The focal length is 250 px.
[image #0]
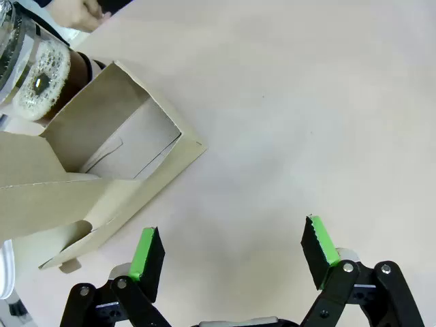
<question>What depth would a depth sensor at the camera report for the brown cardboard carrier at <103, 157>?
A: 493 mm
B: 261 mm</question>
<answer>B</answer>
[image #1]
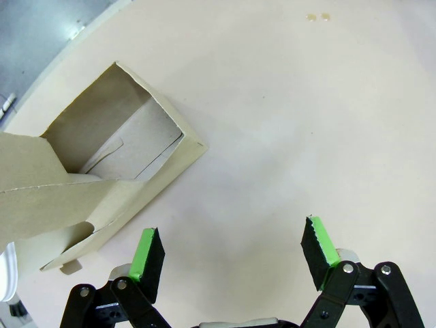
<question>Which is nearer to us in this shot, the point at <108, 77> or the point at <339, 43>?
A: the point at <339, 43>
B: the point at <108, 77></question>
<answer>B</answer>
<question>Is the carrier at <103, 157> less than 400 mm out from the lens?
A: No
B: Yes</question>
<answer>B</answer>
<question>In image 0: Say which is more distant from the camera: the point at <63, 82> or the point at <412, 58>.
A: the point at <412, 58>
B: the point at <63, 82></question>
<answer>A</answer>
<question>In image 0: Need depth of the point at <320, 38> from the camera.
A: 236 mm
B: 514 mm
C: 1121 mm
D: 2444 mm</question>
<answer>A</answer>
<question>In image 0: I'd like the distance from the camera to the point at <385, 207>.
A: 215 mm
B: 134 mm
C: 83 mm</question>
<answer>A</answer>
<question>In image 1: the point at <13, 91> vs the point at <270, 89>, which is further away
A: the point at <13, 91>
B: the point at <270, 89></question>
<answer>A</answer>
